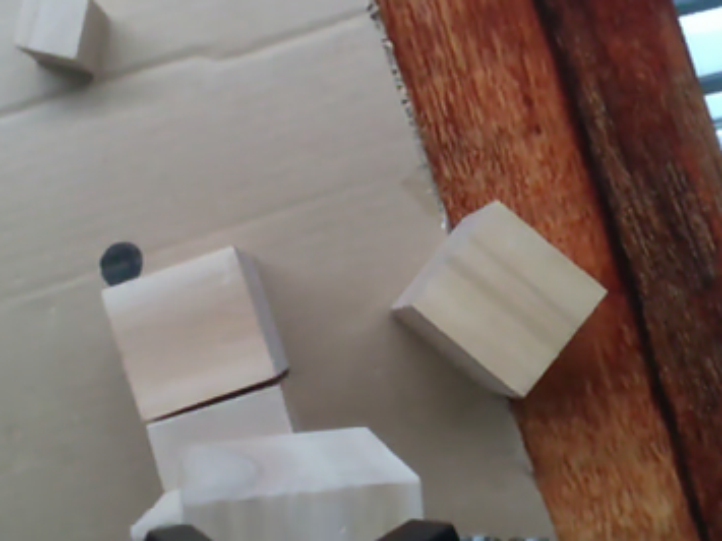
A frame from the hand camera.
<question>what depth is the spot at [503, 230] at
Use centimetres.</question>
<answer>approx. 38.5 cm</answer>
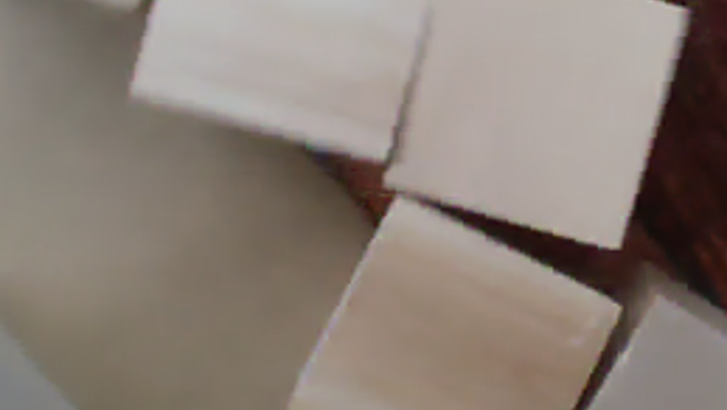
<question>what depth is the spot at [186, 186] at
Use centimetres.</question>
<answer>approx. 36.3 cm</answer>
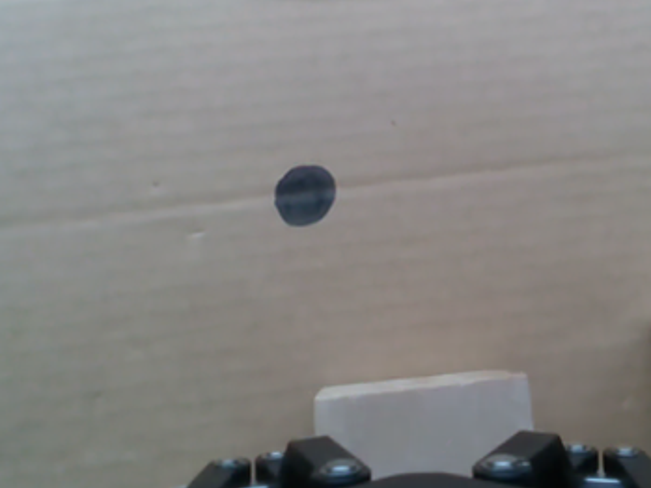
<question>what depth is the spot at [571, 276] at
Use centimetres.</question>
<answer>approx. 29.3 cm</answer>
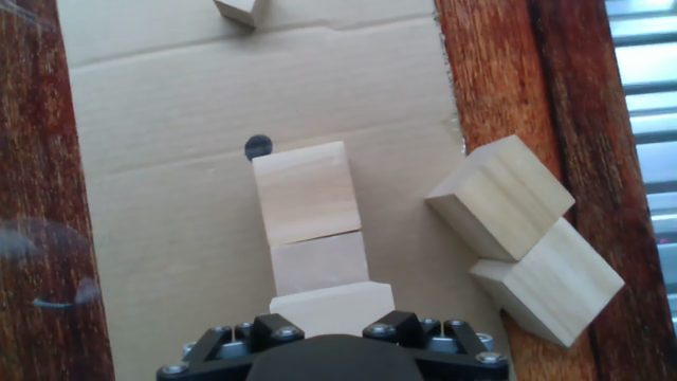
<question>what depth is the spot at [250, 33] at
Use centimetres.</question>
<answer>approx. 37.1 cm</answer>
